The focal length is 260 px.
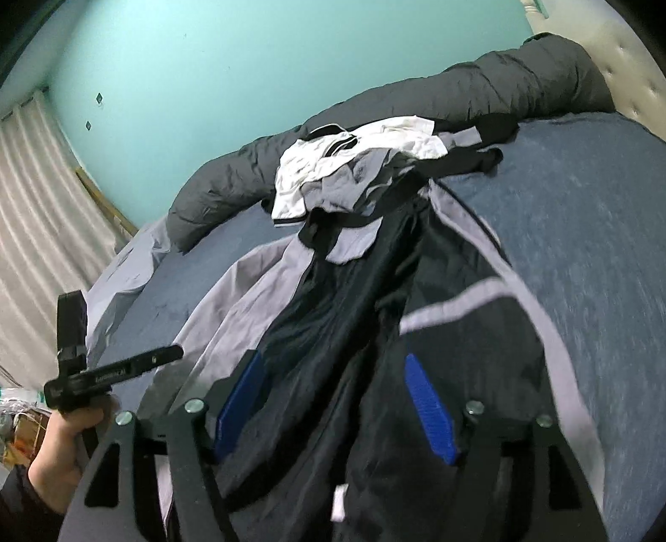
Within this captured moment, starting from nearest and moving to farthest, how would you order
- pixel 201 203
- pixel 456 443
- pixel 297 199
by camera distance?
pixel 456 443, pixel 297 199, pixel 201 203

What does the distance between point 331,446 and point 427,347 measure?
12.1 centimetres

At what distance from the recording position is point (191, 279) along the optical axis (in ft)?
2.392

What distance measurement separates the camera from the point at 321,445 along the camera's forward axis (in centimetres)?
19.5

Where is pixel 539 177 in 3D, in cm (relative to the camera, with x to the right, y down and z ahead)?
(37.2, -17.8, 33.7)

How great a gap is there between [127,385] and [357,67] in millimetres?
1312

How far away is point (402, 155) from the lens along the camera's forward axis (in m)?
0.533

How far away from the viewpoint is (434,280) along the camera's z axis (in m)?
0.257

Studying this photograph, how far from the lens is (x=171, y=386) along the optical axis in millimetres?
277

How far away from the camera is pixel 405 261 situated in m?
0.331

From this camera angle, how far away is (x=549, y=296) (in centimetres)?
20.9

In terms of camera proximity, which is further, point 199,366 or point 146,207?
point 146,207

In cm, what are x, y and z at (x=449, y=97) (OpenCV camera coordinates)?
(31.9, -49.0, 55.0)

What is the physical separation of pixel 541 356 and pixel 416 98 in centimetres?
72.7

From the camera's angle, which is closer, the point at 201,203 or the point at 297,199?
the point at 297,199

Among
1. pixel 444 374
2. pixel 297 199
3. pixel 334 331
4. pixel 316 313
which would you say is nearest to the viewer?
pixel 444 374

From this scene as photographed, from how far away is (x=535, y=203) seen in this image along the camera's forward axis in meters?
0.306

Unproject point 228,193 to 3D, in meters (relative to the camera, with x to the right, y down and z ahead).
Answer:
(-0.380, -0.285, 0.864)

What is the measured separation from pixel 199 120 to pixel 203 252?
2.455ft

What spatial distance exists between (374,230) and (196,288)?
0.522m

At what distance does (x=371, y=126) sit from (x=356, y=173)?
187 mm

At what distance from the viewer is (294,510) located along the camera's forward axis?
15.0 cm

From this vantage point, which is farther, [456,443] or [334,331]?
[334,331]
